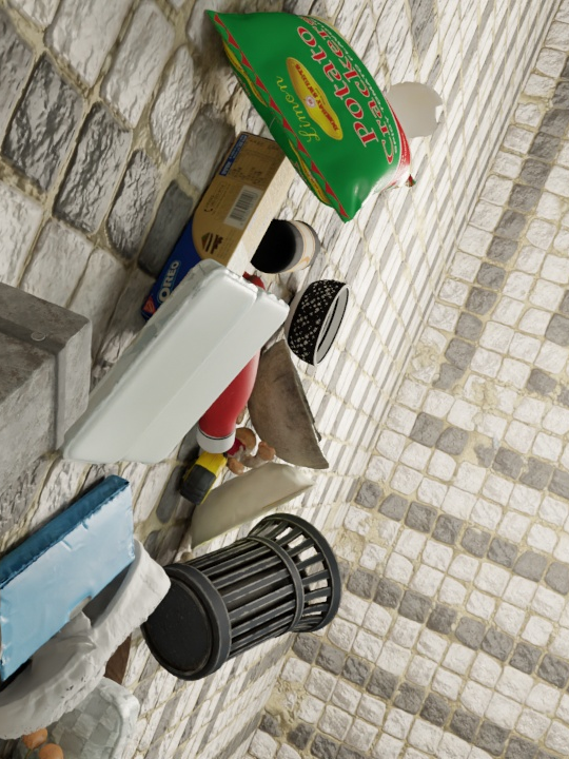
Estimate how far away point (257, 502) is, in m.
1.245
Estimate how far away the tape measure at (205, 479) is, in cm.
117.5
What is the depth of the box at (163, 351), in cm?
84.5
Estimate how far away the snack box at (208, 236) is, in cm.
89.0
